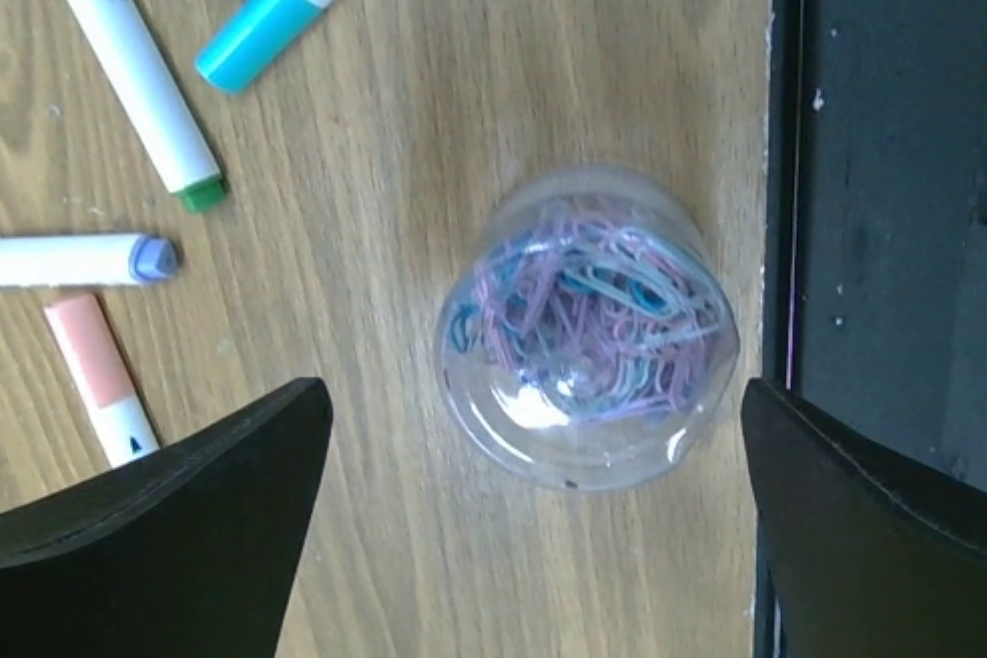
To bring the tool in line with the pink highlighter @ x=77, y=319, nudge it left.
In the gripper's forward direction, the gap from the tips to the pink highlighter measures 5 centimetres.
